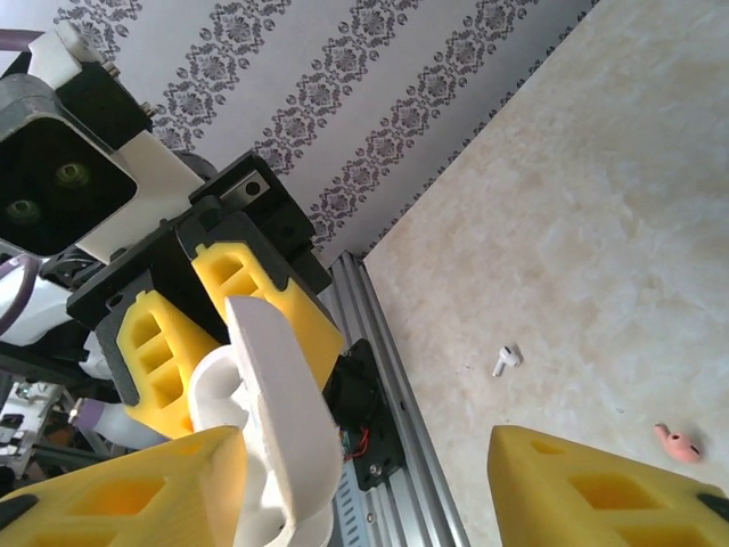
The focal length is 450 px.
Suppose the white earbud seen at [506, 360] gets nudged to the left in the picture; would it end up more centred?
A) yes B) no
A) yes
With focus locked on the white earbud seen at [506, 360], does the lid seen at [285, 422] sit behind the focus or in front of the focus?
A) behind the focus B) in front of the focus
B) in front of the focus
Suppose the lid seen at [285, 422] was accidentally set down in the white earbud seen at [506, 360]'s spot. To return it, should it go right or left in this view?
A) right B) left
B) left
